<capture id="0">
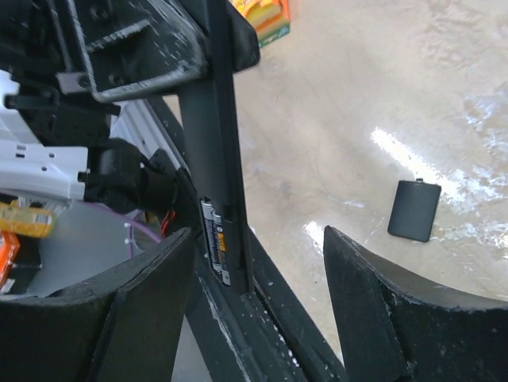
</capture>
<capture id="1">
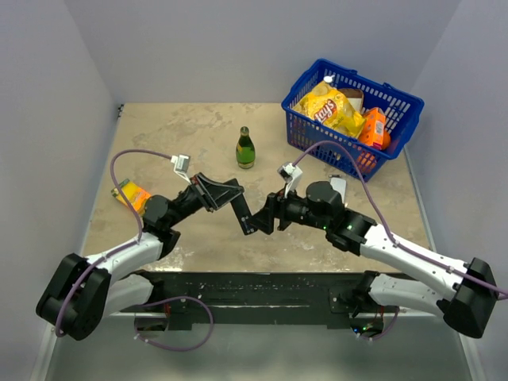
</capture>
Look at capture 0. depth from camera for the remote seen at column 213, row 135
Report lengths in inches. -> 5 in
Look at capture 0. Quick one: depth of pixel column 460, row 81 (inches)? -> 12 in
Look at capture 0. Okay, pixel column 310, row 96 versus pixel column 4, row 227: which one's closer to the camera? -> pixel column 310, row 96
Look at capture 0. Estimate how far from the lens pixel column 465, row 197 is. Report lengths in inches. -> 11 in
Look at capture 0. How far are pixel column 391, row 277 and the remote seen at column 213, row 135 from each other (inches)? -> 3 in
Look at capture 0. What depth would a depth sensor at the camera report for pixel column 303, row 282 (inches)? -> 14 in
